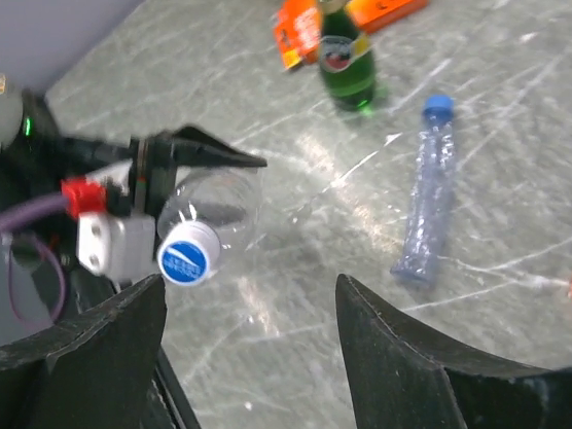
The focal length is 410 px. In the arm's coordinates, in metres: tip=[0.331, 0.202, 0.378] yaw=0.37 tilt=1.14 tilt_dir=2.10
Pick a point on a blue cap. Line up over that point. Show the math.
Blue cap: at (439, 103)
Where the gripper would land: (365, 318)
Gap right in the picture ≈ 0.105 m
Gap up in the picture ≈ 0.245 m
Picture right, in the arm's axes = (cos(yaw), sin(yaw)) = (cos(0.37), sin(0.37)) = (0.932, 0.362)
Picture up, in the arm's axes = (-sin(yaw), cos(yaw)) = (-0.362, 0.932)
Move = gap right × picture right + gap up × picture up = 0.105 × (0.932, 0.362) + 0.245 × (-0.362, 0.932) = (0.009, 0.266) m
Target = tip + move = (0.331, 0.202) + (0.009, 0.266) = (0.340, 0.468) m
Distance to move = √(0.009² + 0.266²) = 0.266 m
Lined up before the move (within 0.02 m)? 0.266 ≥ 0.02, so no
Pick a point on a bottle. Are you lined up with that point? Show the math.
Bottle: at (346, 59)
Where the gripper would land: (365, 318)
Gap right in the picture ≈ 0.010 m (measured in the arm's xy plane; from this camera angle, the point appears left of the landing spot)
Gap up in the picture ≈ 0.271 m
Picture right, in the arm's axes = (cos(yaw), sin(yaw)) = (cos(0.37), sin(0.37)) = (0.932, 0.362)
Picture up, in the arm's axes = (-sin(yaw), cos(yaw)) = (-0.362, 0.932)
Move = gap right × picture right + gap up × picture up = 0.010 × (0.932, 0.362) + 0.271 × (-0.362, 0.932) = (-0.089, 0.256) m
Target = tip + move = (0.331, 0.202) + (-0.089, 0.256) = (0.242, 0.458) m
Distance to move = √((-0.089)² + 0.256²) = 0.271 m
Lined up (within 0.02 m)? 0.271 ≥ 0.02, so no
